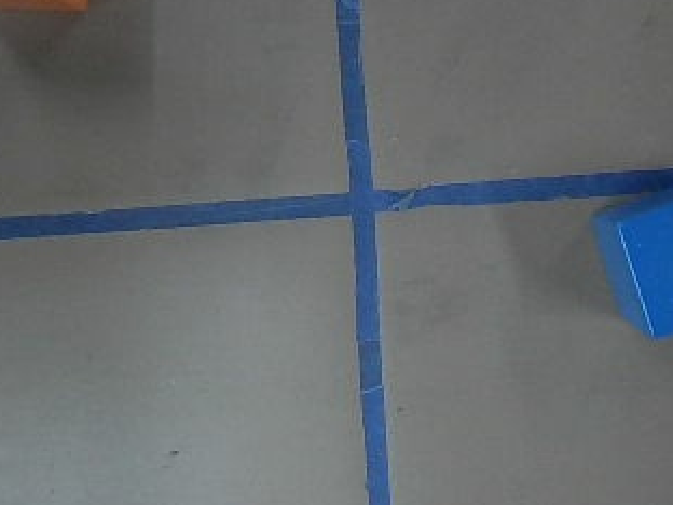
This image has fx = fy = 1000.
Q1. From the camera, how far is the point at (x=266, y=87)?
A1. The camera is 0.439 meters from the point at (x=266, y=87).

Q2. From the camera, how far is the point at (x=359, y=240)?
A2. The camera is 0.443 meters from the point at (x=359, y=240).

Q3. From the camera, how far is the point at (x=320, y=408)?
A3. The camera is 0.451 meters from the point at (x=320, y=408).

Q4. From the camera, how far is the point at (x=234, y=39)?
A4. The camera is 0.438 meters from the point at (x=234, y=39).

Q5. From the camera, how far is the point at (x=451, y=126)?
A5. The camera is 0.437 meters from the point at (x=451, y=126).

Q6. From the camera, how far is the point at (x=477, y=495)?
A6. The camera is 0.452 meters from the point at (x=477, y=495).

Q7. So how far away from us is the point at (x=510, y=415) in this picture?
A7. Depth: 0.447 meters.

